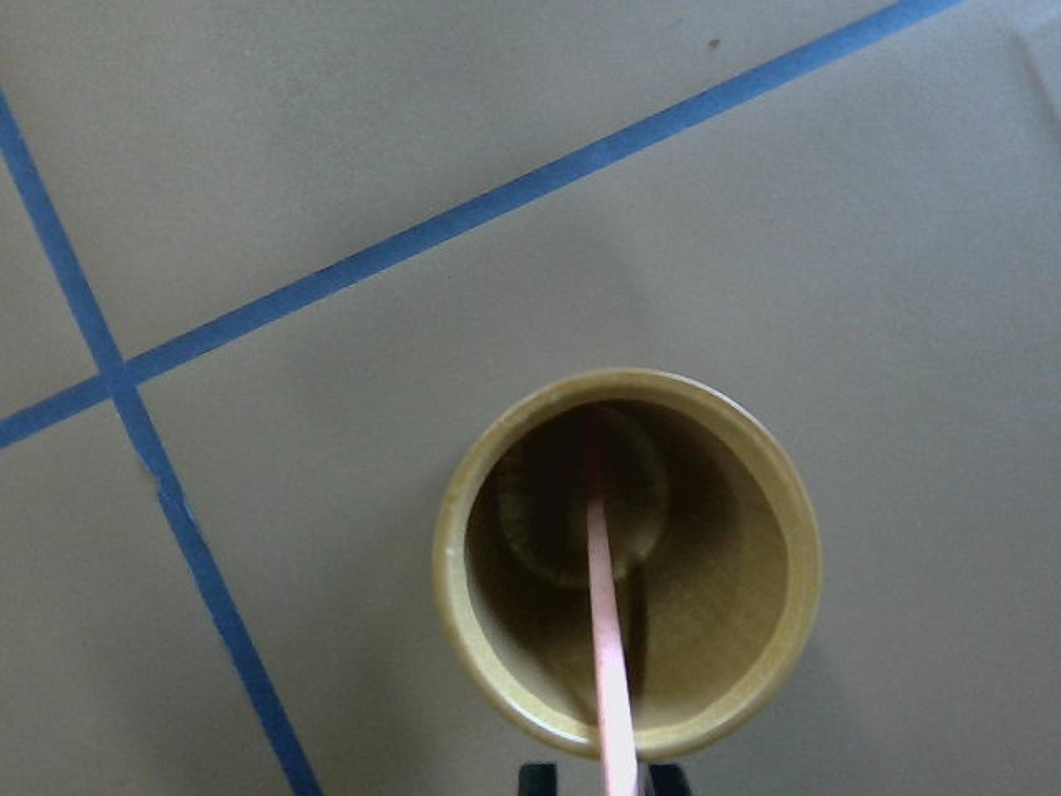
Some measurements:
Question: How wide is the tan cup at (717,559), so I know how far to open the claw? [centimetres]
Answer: roughly 8 cm

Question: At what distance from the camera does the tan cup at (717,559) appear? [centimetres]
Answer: 22 cm, roughly.

